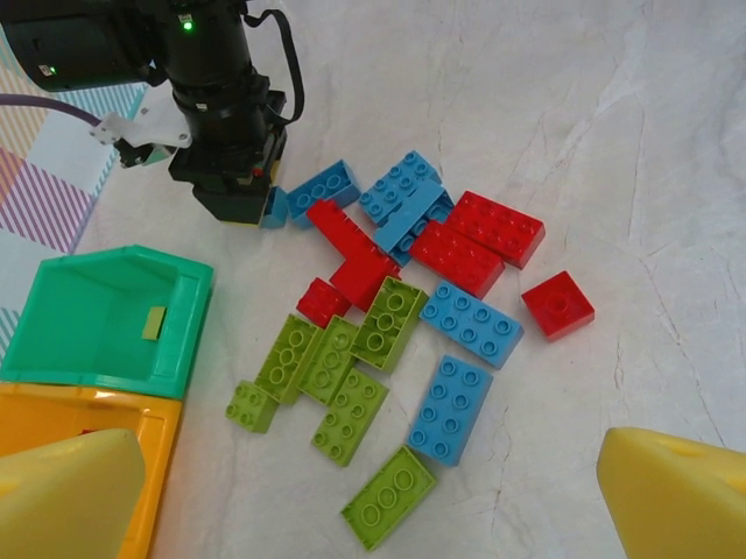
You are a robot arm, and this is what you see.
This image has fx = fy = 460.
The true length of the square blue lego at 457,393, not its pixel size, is 0.063 m.
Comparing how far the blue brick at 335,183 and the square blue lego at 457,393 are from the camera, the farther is the blue brick.
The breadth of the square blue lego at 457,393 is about 0.034 m.
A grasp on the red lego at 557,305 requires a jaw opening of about 0.032 m.
